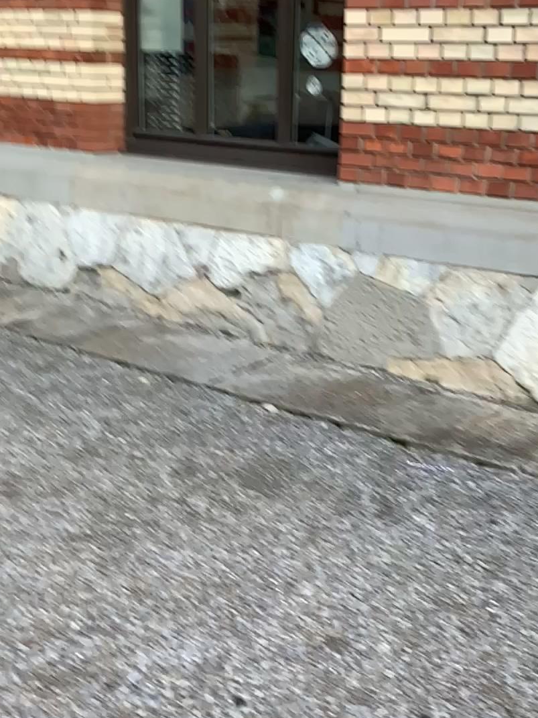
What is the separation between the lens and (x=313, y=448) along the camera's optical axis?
13.6ft

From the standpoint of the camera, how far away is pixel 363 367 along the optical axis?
194 inches

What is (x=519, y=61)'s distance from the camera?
4.45m

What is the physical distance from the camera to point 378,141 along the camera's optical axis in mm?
4931

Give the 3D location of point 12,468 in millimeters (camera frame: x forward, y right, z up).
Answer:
(3859, -931, -397)

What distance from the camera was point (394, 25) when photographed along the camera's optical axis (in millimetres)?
4778

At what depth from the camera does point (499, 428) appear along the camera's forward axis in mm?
4295

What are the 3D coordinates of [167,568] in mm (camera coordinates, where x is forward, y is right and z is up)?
(3192, -303, -630)

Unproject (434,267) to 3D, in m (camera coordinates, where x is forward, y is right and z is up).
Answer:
(4.78, 0.74, 0.41)

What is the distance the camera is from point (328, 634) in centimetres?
286

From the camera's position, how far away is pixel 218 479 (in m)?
3.85

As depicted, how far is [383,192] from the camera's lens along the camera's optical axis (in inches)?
194
